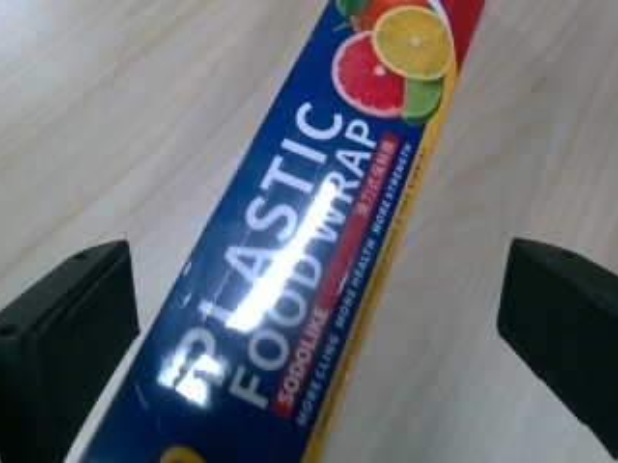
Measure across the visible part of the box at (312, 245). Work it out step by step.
True span ~ 4.8 cm
Edge pixels: (222, 198), (381, 282)
Apparent span = sqrt((381 - 222)**2 + (282 - 198)**2) = 180 px
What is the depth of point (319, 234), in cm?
11.3
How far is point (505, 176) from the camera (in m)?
0.19
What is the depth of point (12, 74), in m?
0.17
